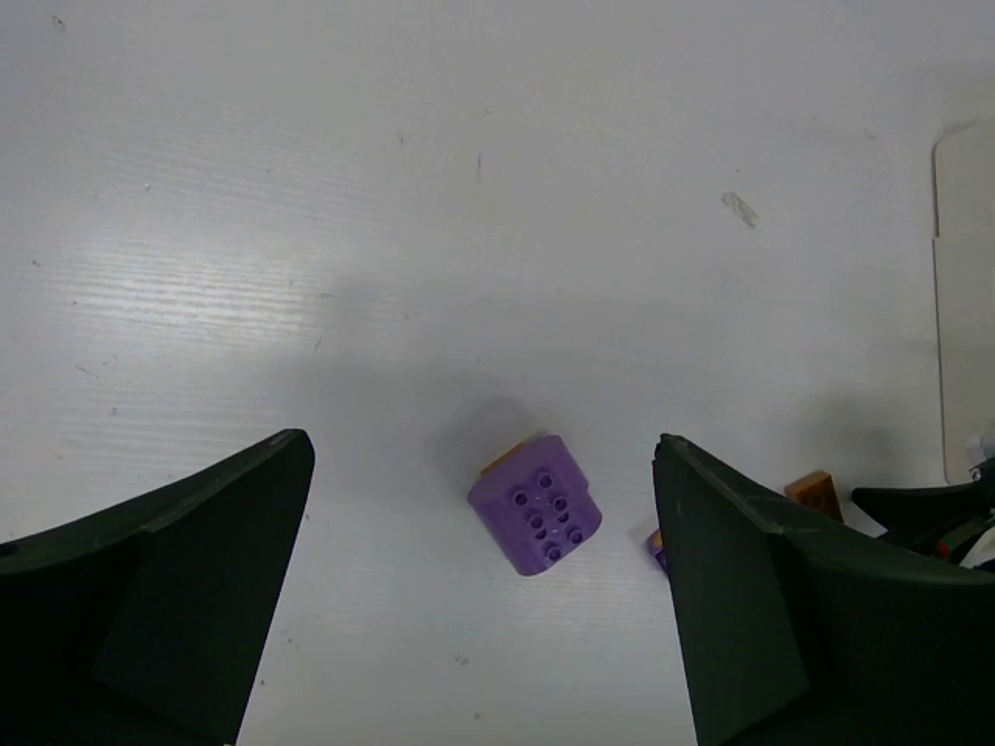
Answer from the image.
> to reach the purple lego at <537, 508> do the jaws go right?
A: No B: Yes
B
> Along the gripper's axis, how far is the purple lego at <537, 508> ahead of the jaws?
A: 0.044 m B: 0.072 m C: 0.117 m
B
